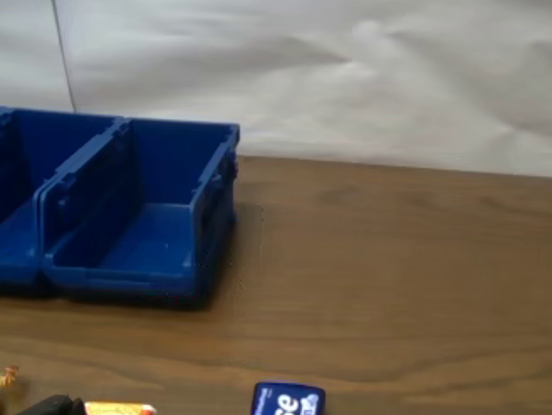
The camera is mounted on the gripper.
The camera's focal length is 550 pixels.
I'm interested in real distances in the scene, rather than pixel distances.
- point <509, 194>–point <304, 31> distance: 269 mm
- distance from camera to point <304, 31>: 543 mm
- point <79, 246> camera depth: 398 mm
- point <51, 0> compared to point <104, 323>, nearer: point <104, 323>
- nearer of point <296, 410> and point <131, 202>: point <296, 410>
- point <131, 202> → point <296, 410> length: 271 mm
